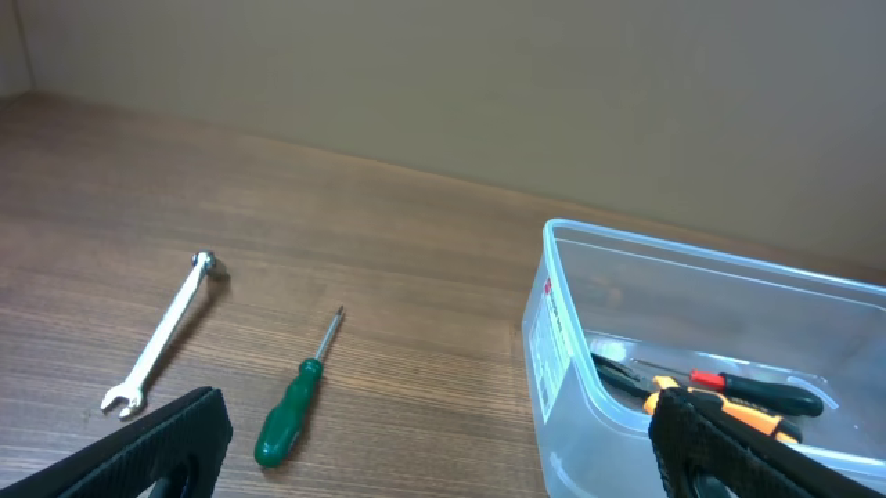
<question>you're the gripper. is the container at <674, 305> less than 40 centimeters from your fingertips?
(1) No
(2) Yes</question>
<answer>(2)</answer>
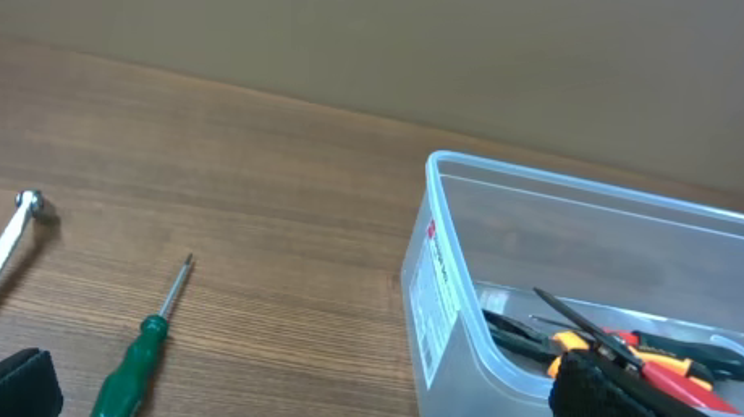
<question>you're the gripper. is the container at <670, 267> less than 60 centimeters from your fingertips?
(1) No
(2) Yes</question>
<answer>(2)</answer>
